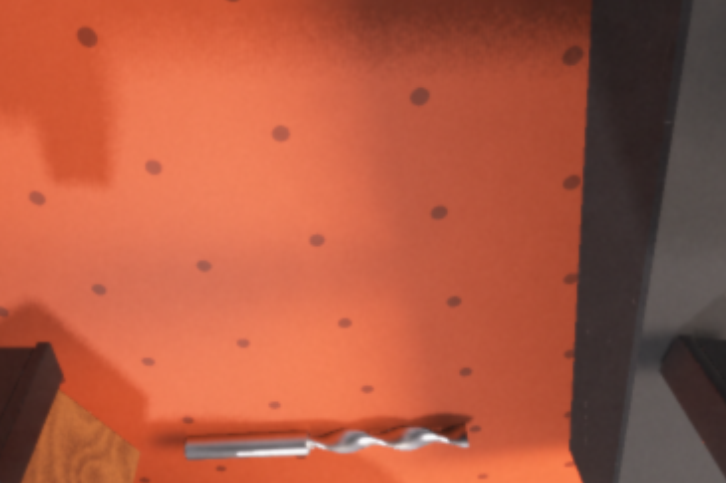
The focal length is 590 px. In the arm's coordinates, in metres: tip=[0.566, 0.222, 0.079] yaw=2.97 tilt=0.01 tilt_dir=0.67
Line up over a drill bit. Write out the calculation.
Drill bit: at (307, 440)
Where the gripper would land: (350, 252)
Error right in the image ≈ -0.009 m
Error up in the image ≈ -0.064 m
Image right, in the arm's axes = (cos(yaw), sin(yaw)) = (cos(2.97), sin(2.97)) = (-0.985, 0.171)
Image up, in the arm's axes = (-sin(yaw), cos(yaw)) = (-0.171, -0.985)
Move = error right * image right + error up * image up = -0.009 * (-0.985, 0.171) + (-0.064) * (-0.171, -0.985) = (0.020, 0.062) m
Goal = tip + move = (0.566, 0.222) + (0.020, 0.062) = (0.586, 0.284) m
Distance to move = sqrt(0.020^2 + 0.062^2) = 0.065 m
Already lined up (within 0.02 m)? 0.065 >= 0.02, so no
